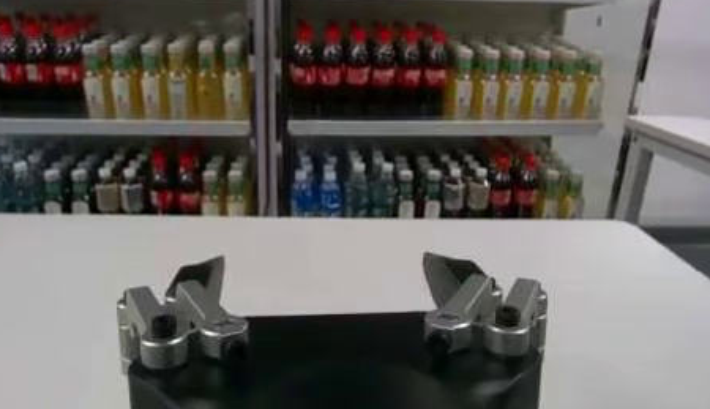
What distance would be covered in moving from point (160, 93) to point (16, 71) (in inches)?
14.45

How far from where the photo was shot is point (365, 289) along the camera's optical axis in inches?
19.54

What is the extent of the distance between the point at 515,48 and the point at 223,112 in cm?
83.1

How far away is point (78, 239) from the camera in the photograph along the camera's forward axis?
559mm

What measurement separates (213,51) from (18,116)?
541 millimetres

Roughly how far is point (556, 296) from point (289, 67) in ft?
3.403

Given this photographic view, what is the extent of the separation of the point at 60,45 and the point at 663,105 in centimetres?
220.5

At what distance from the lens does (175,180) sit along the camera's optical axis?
146.3 centimetres

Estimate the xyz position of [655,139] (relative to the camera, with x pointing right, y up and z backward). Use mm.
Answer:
(695, 150, -1223)

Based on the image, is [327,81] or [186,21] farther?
[186,21]

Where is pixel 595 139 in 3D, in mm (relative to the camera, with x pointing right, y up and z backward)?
(717, 194, -1575)

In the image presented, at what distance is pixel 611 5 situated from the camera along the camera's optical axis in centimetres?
145.7

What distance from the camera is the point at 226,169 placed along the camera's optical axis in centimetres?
154.6

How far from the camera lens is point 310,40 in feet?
4.511

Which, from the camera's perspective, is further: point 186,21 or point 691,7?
point 691,7

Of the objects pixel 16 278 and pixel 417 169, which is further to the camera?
pixel 417 169

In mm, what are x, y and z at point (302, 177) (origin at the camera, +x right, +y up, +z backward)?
(-151, 77, -1479)

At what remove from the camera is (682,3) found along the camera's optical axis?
2026 mm

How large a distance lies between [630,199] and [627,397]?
109.8 centimetres

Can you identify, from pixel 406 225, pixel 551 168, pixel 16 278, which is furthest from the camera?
pixel 551 168

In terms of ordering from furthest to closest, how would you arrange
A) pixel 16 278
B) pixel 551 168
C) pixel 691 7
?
1. pixel 691 7
2. pixel 551 168
3. pixel 16 278

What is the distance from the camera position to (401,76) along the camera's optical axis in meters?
1.409

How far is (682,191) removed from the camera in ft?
7.731
